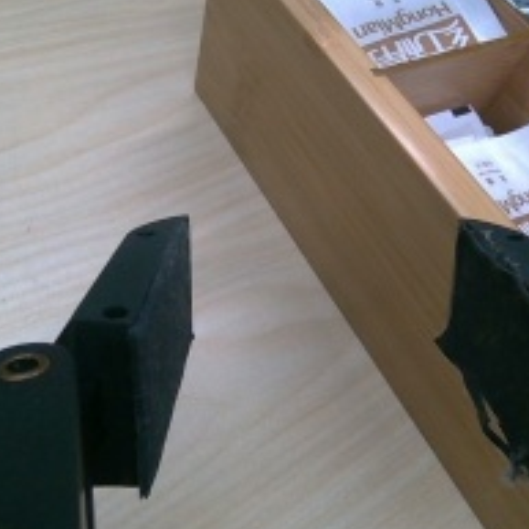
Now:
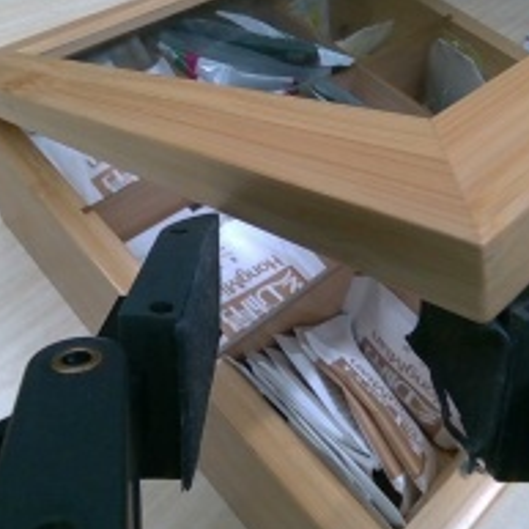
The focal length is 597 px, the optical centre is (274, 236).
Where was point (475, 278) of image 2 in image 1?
on the gripper
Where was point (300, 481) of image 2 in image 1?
out of view
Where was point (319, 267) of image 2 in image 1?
out of view
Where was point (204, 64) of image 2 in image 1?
out of view
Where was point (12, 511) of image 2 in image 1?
on the gripper
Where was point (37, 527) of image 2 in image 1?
on the gripper
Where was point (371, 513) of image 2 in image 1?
out of view
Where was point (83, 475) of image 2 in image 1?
on the gripper
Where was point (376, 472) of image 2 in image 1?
out of view
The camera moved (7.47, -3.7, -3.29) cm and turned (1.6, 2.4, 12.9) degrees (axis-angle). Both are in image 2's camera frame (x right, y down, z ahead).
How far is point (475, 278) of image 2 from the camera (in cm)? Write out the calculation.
Same point in image 1: it moves with the camera, so can't triangulate
Estimated depth ≈ 7.1 cm
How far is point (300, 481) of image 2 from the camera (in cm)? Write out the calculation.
Same point in image 1: out of view, so can't triangulate
Estimated depth ≈ 15.3 cm
